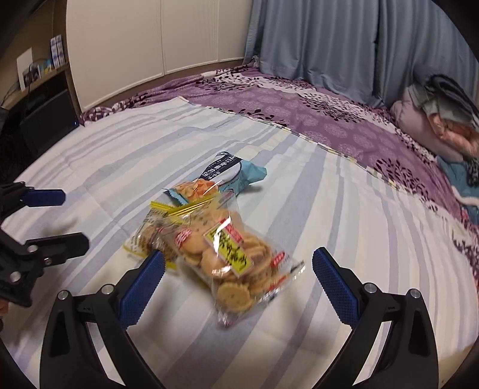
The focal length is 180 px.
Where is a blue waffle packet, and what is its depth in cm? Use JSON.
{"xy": [228, 172], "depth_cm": 20.2}
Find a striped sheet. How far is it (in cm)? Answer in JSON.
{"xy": [315, 199], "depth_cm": 23.3}
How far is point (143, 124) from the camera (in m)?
0.40
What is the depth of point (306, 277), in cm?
15.3
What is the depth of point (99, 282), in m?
0.13
